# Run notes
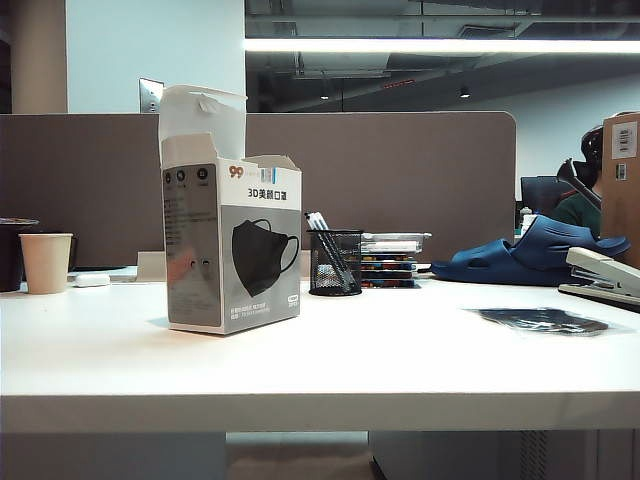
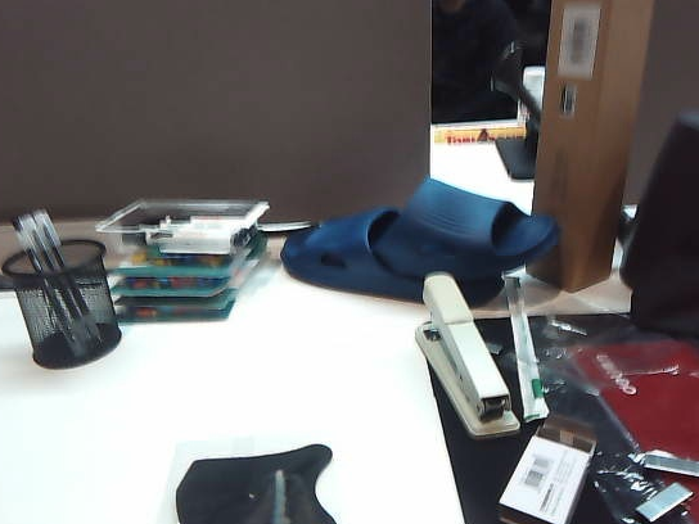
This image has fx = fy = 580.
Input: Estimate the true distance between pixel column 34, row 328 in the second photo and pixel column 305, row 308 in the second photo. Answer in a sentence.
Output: My estimate is 0.265 m.
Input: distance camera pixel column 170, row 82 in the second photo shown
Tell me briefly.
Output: 0.740 m or so.
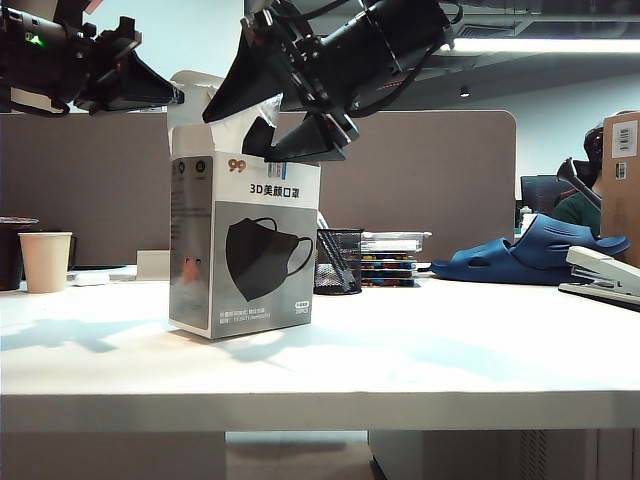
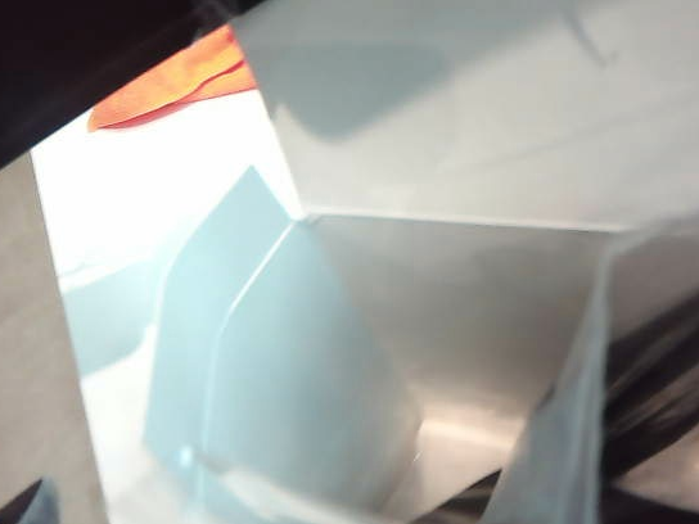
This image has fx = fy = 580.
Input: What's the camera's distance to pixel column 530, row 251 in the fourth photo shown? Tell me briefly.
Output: Maybe 0.150 m.
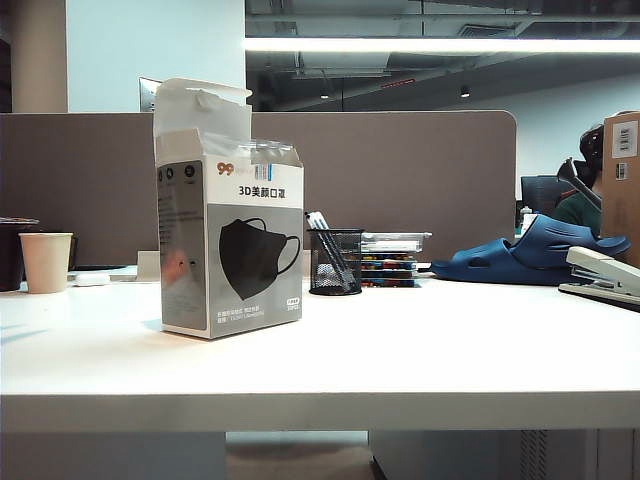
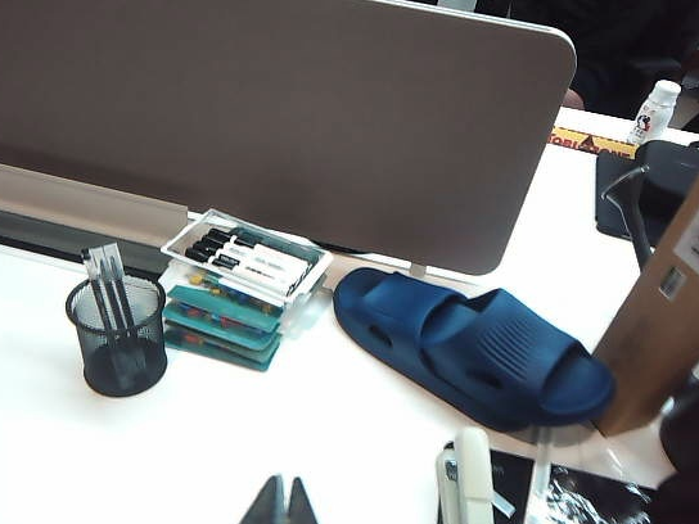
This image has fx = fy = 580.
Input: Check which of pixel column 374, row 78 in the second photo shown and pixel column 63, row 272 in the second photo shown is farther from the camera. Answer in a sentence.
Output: My answer is pixel column 374, row 78 in the second photo shown.
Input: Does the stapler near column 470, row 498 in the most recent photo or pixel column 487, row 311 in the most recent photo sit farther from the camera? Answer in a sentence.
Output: Pixel column 487, row 311 in the most recent photo is further away.
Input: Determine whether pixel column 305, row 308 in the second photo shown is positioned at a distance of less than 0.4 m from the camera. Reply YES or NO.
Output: NO.
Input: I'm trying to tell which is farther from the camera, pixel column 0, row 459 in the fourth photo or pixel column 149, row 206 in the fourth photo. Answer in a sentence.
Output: The farther one is pixel column 0, row 459 in the fourth photo.
